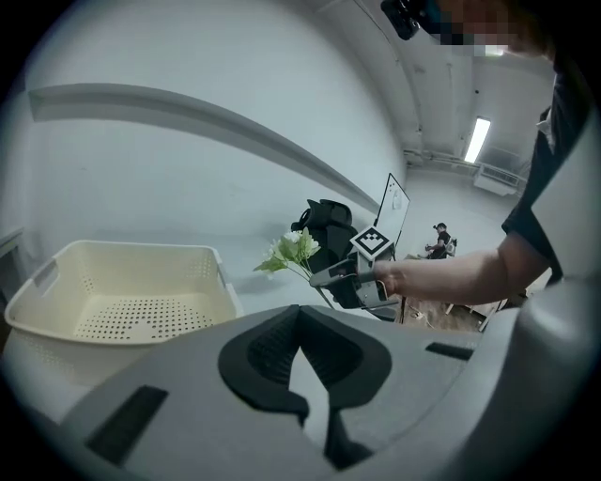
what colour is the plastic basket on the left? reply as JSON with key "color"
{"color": "cream"}
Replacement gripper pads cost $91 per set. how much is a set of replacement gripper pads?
$91 per set
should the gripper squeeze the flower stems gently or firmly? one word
Gently
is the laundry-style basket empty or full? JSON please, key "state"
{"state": "empty"}
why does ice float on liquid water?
Ice is less dense than liquid water because its molecules spread out into an open crystal structure when it freezes.
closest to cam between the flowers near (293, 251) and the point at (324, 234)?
flowers near (293, 251)
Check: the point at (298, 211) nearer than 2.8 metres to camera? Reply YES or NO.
YES.
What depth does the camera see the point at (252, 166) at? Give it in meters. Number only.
0.92
